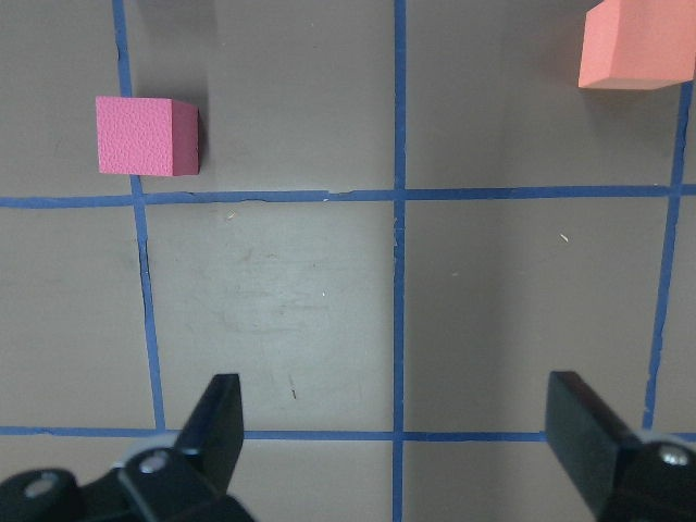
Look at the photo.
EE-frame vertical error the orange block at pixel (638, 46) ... 14.7 cm up.
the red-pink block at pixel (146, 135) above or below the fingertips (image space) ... Above.
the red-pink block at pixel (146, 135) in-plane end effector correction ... 18.1 cm left, then 8.4 cm up.
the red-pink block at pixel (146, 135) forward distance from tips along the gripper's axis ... 25.5 cm.
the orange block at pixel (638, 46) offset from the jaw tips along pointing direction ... 24.6 cm.
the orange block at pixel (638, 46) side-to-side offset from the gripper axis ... 18.7 cm right.
